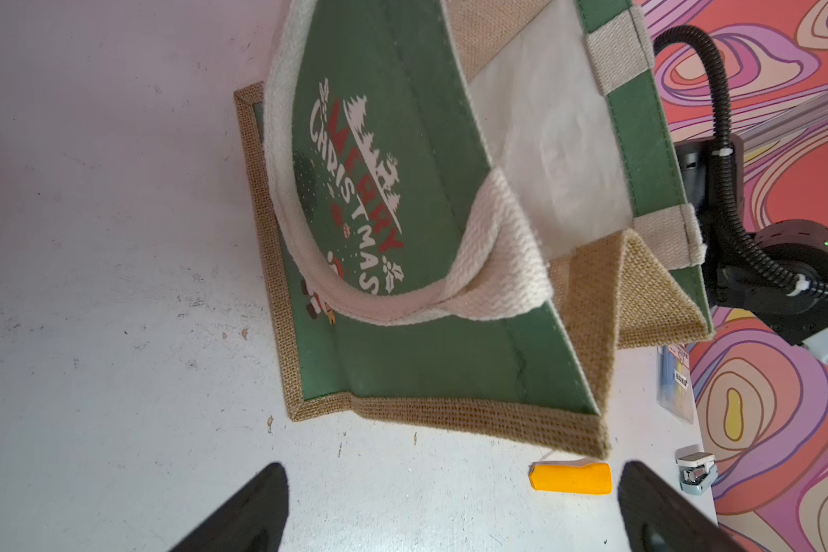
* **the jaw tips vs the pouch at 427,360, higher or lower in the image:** lower
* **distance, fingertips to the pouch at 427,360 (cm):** 6.2
